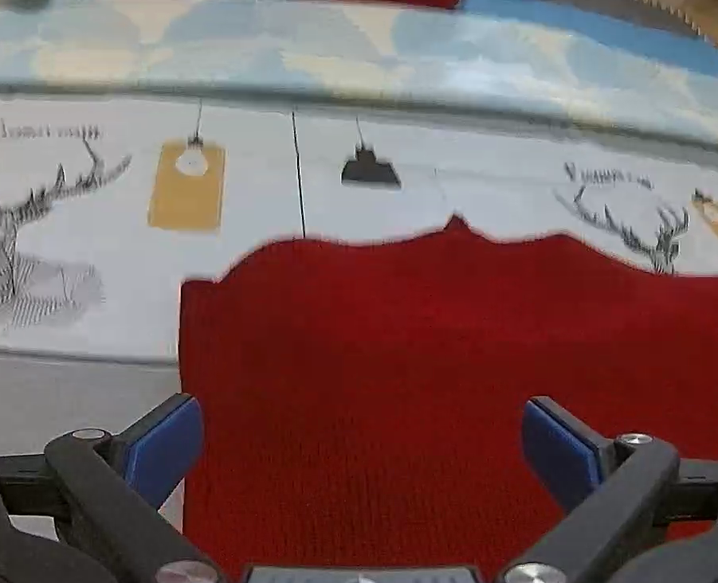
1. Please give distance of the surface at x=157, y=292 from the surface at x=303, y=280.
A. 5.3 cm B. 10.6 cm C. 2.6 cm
B.
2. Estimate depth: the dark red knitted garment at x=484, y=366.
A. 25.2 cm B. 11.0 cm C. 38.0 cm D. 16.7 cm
C.
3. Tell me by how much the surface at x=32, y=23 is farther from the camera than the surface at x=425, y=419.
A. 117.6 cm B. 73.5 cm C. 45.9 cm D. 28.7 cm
D.
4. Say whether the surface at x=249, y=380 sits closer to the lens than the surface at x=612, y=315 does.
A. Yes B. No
A.
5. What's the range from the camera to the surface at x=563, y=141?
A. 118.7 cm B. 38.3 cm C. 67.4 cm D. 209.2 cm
C.
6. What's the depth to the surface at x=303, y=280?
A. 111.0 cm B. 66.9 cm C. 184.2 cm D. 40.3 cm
D.
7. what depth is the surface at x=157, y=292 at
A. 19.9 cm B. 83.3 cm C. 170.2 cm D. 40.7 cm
D.
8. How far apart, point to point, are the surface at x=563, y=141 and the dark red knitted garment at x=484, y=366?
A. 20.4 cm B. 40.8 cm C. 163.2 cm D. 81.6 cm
B.
